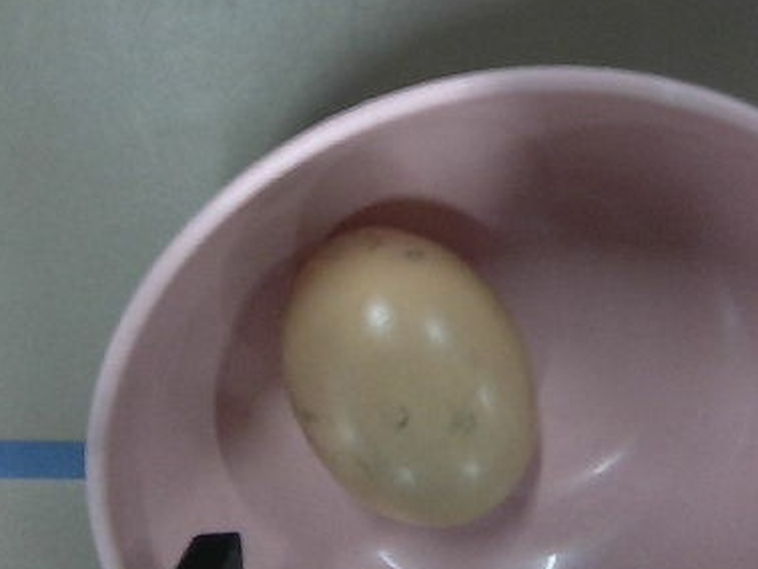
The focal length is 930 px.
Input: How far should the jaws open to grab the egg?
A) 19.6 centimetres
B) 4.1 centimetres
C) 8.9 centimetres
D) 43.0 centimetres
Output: B)
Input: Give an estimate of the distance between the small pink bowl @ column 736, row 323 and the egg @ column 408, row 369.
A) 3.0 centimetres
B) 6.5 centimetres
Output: B)
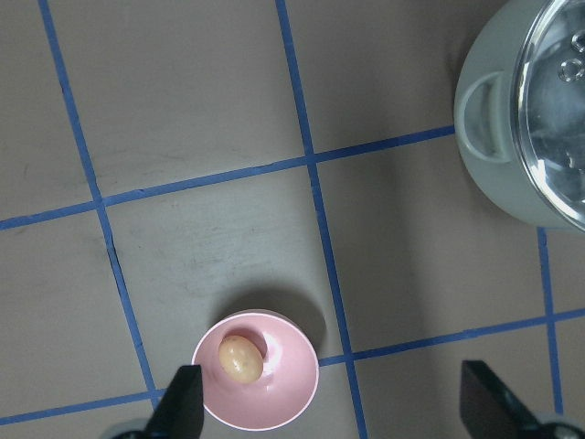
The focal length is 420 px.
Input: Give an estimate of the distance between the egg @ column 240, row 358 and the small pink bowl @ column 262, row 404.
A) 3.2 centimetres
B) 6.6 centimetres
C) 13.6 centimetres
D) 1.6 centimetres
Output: B)
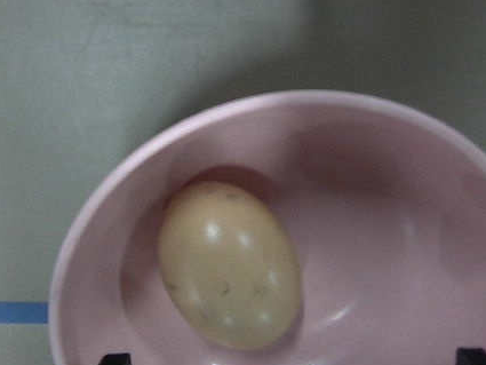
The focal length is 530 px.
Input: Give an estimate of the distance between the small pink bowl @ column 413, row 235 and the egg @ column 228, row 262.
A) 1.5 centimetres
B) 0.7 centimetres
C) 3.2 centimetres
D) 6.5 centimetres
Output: D)
